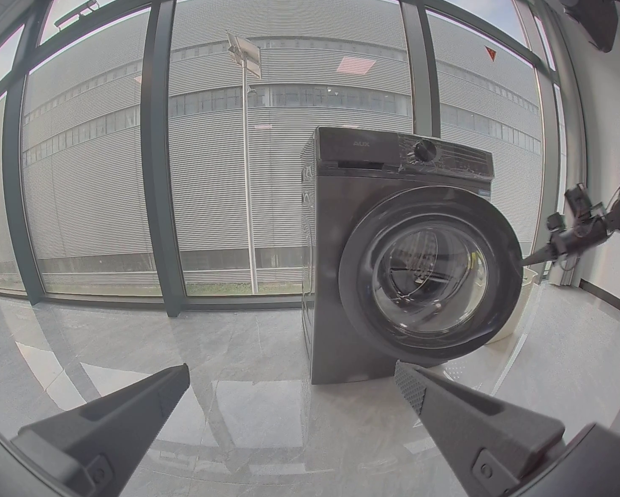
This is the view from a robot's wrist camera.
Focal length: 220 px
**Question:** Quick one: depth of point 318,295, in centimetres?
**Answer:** I'd say 60.2 cm.

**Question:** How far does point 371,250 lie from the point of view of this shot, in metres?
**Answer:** Around 0.576 m.

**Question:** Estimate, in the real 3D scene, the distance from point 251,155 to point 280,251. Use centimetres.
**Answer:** Best guess: 54.4 cm.

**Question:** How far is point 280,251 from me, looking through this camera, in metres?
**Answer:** It's about 1.223 m away.

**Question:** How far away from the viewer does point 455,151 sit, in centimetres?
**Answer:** It's roughly 54.3 cm from the lens.

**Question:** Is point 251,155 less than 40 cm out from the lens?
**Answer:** no

